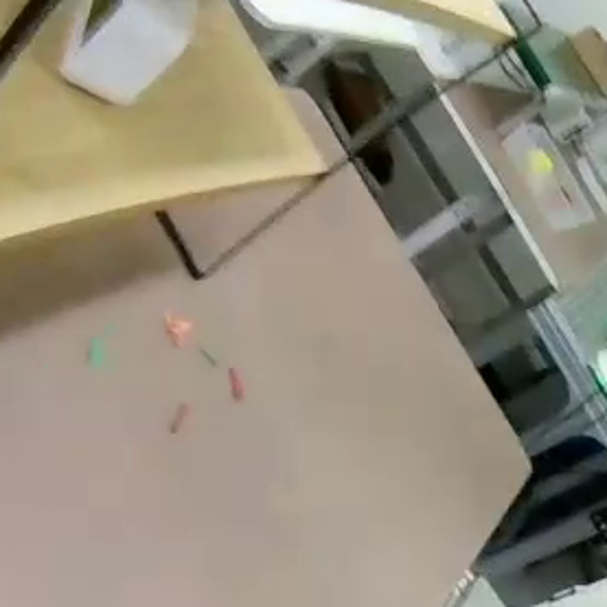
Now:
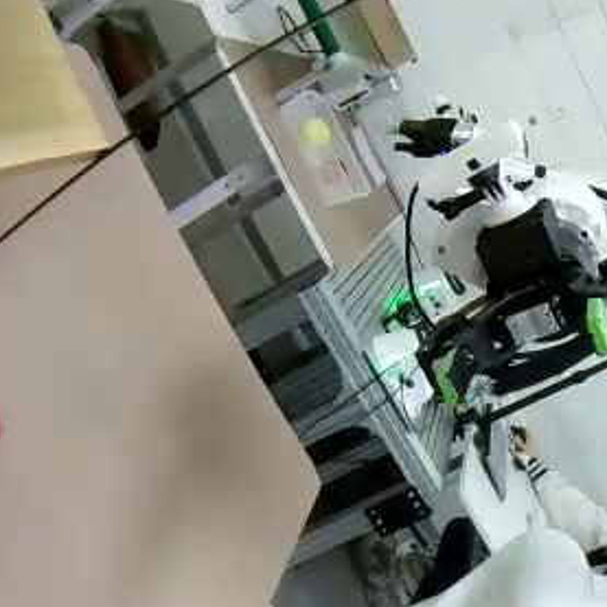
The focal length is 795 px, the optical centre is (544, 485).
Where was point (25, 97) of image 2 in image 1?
[251, 131]
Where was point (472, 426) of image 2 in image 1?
out of view
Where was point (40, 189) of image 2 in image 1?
[272, 205]
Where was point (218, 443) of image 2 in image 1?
[433, 423]
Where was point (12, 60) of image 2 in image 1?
[238, 104]
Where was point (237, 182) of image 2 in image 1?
[466, 210]
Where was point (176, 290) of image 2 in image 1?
[398, 295]
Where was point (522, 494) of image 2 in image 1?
out of view
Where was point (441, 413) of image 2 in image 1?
out of view
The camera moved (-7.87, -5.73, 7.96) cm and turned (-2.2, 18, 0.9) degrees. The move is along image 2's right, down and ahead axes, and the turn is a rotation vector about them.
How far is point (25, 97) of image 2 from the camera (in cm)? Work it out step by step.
Same point in image 1: (251, 131)
Lens distortion: too large to triangulate
Depth ~ 31.7 cm
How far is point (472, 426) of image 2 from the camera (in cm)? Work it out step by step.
Same point in image 1: out of view, so can't triangulate
Depth ~ 228.8 cm
